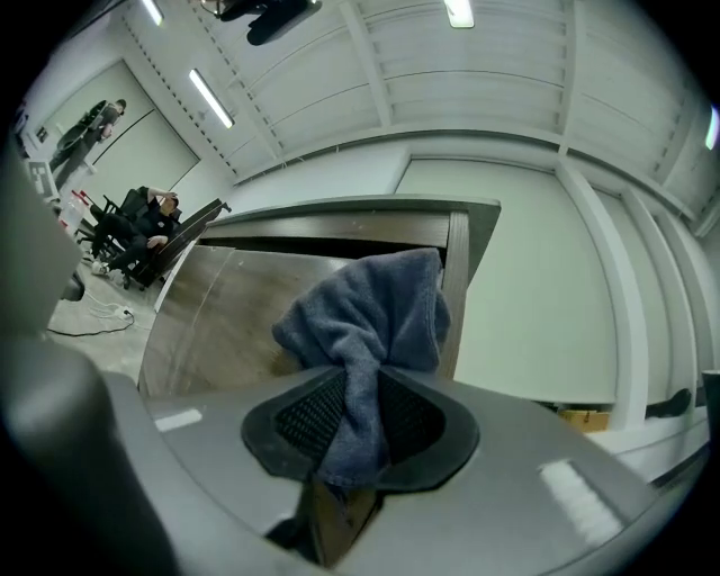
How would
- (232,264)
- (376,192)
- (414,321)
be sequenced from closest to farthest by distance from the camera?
(414,321), (232,264), (376,192)

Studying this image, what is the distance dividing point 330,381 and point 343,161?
80.31 inches

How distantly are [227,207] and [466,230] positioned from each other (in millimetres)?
3181

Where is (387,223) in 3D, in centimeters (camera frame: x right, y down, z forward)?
(2.2, -6.4, 16.7)

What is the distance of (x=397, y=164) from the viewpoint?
4.089 feet

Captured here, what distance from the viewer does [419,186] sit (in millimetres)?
1241

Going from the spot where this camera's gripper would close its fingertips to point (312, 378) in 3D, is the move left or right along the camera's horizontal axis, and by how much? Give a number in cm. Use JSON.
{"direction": "left", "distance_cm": 2.2}

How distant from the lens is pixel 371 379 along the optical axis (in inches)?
3.86

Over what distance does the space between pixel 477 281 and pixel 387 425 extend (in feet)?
2.88

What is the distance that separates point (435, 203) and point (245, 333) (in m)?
0.24

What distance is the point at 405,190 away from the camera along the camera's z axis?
1257 millimetres

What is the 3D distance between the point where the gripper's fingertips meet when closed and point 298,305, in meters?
0.06

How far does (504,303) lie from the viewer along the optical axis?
2.212ft

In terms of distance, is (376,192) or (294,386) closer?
(294,386)

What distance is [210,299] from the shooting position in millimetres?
216

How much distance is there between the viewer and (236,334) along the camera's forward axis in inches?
6.29

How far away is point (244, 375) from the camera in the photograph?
12.9cm

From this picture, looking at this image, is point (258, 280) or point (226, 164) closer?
point (258, 280)

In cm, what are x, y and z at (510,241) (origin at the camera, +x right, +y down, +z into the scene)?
(83.8, -25.6, 79.3)

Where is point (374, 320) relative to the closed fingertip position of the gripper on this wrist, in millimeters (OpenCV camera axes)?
(12, -30, 1)

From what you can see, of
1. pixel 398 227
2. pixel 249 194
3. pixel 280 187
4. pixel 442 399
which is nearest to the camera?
pixel 442 399

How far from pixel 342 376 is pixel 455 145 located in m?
2.00

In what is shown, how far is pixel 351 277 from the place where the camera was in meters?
0.11

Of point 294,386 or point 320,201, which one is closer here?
point 294,386

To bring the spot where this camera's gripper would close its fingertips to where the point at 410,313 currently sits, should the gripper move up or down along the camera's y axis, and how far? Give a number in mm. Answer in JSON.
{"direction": "up", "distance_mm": 36}

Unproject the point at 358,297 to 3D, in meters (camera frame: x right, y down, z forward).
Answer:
(-0.005, 0.008, 0.110)

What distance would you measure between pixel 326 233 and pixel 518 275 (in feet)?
3.21
